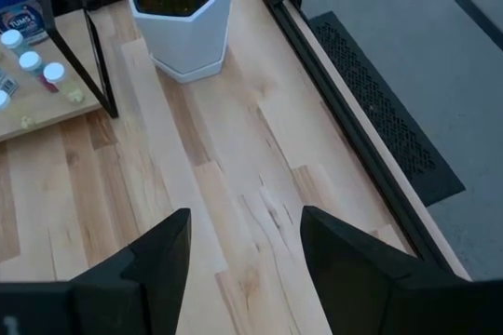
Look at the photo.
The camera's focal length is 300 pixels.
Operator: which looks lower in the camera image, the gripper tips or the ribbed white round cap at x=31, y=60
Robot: the gripper tips
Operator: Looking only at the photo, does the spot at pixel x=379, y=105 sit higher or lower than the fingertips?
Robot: higher
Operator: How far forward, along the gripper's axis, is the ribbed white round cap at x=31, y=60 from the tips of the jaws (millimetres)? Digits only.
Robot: 318
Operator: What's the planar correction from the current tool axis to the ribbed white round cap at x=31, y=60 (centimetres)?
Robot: 25.6 to the left, 5.2 up
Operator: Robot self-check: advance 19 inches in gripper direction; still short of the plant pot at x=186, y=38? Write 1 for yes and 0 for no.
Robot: 0
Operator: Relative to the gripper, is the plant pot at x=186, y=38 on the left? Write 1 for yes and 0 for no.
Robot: 1
